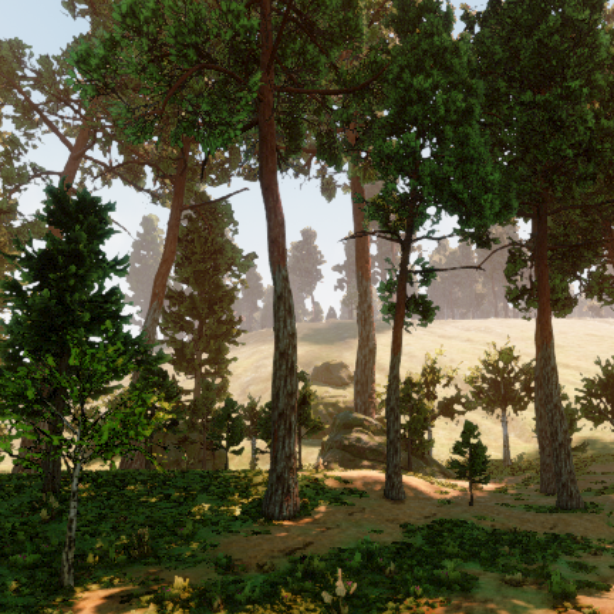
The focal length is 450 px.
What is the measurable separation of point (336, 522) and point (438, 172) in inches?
578

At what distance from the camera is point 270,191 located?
18.1 meters

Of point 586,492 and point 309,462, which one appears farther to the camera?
point 309,462

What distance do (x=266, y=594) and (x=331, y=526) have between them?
5.12 m

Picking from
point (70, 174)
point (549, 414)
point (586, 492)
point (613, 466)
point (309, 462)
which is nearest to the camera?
point (549, 414)

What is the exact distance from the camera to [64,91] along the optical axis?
43.3 metres

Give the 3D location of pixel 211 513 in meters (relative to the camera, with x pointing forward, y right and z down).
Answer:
(14.46, -3.10, 6.82)

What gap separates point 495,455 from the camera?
118ft

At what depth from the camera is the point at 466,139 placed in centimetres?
2040

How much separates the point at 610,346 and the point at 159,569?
76.0 metres

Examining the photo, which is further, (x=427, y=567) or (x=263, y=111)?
(x=263, y=111)

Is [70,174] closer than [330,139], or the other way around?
[330,139]

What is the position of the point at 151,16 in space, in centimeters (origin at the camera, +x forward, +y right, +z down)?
(1517, -446, -840)

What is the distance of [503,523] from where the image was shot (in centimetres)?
1575

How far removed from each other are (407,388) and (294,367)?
528 inches

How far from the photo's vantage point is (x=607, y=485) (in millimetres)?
22729

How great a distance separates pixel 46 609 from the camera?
8.67 metres

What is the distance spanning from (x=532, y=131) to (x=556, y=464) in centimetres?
1583

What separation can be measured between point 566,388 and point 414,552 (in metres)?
45.2

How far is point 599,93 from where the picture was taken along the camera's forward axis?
71.2 ft

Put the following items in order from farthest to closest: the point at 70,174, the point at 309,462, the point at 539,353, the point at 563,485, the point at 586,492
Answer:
1. the point at 70,174
2. the point at 309,462
3. the point at 539,353
4. the point at 586,492
5. the point at 563,485

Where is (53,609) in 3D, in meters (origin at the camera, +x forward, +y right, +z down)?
(8.63, -4.90, 5.90)

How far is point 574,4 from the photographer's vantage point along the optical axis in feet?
74.8
